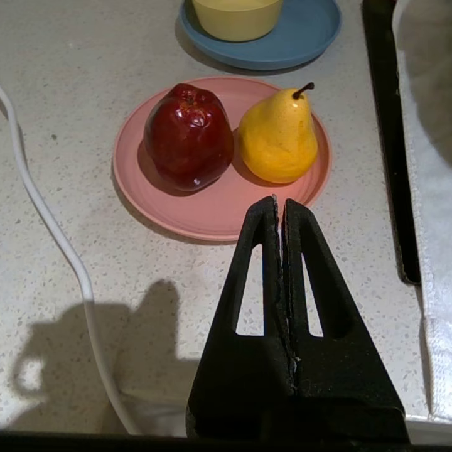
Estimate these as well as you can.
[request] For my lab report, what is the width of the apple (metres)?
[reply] approx. 0.07 m
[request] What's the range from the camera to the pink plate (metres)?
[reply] approx. 0.34 m
